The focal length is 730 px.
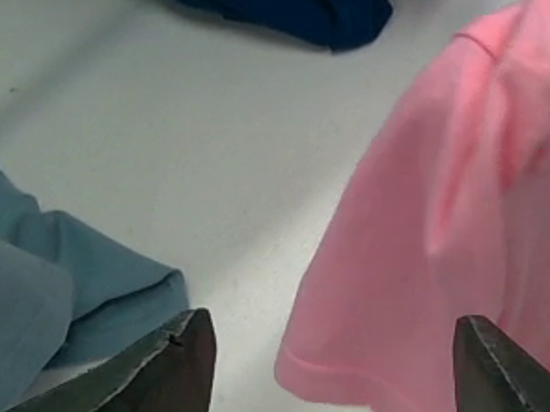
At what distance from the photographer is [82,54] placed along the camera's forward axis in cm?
65.4

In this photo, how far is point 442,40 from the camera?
0.59m

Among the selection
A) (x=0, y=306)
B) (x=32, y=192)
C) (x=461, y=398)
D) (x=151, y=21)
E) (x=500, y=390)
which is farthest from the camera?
(x=151, y=21)

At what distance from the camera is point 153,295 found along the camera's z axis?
531mm

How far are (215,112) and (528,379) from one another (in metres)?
0.52

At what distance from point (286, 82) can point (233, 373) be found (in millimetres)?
237

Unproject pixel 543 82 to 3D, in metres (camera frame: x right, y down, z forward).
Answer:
(0.077, -0.035, 0.204)

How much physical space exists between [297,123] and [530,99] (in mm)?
379

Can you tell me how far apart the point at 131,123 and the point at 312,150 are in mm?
153

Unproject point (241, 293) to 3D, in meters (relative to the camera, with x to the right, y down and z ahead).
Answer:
(-0.023, 0.063, 0.527)

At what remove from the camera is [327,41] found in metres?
0.59

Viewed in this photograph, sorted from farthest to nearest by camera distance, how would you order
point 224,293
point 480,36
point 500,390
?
point 224,293 → point 480,36 → point 500,390

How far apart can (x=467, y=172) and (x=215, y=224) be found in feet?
1.17

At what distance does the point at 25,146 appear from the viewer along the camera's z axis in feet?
2.05

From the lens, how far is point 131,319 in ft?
1.74

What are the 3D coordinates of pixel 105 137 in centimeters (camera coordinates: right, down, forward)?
(-13.5, -5.5, 61.2)

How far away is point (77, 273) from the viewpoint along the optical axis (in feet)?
1.78

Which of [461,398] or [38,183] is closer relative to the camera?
[461,398]

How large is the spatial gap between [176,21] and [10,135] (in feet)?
0.55

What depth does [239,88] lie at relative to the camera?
1.987ft

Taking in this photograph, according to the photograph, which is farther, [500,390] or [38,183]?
[38,183]

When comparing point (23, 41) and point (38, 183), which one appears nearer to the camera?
point (38, 183)

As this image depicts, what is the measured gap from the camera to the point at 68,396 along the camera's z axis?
0.10m
